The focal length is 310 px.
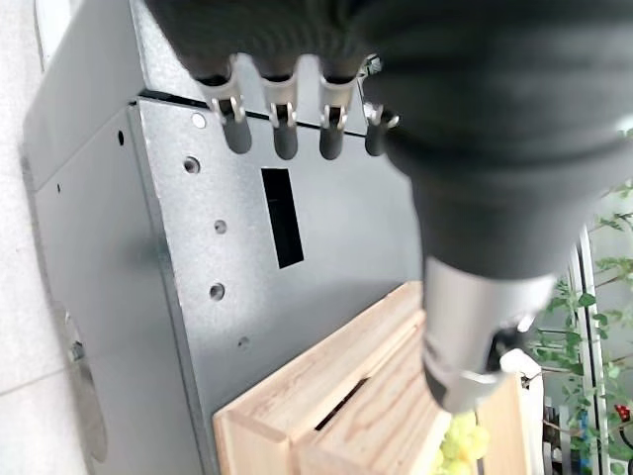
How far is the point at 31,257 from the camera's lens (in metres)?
0.445

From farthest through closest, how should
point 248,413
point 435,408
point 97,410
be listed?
point 97,410, point 248,413, point 435,408

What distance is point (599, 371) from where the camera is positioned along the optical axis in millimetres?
729

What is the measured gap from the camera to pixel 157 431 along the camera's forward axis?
24.6 centimetres

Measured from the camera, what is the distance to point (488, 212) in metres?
0.057

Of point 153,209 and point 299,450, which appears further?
point 153,209

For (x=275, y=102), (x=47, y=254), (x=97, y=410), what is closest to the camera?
(x=275, y=102)

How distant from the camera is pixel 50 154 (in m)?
0.328

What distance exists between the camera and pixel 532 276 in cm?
6.3

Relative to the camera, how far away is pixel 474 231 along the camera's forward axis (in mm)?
60

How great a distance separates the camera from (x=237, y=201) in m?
0.237

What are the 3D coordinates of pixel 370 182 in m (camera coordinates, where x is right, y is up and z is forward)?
(0.061, 0.096, 0.406)

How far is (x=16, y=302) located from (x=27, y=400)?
13.6 centimetres

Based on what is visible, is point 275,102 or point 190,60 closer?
point 190,60

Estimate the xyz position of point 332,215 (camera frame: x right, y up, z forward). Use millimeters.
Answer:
(10, 44, 333)

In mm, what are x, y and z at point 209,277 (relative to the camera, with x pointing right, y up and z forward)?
(-79, -15, 212)

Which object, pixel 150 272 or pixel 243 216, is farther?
pixel 243 216

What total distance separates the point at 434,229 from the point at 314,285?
234 mm

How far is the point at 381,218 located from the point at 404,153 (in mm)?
362

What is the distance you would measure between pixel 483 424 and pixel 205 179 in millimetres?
446

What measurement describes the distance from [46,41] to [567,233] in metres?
0.698

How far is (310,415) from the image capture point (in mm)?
179

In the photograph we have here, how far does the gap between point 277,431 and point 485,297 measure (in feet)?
0.479
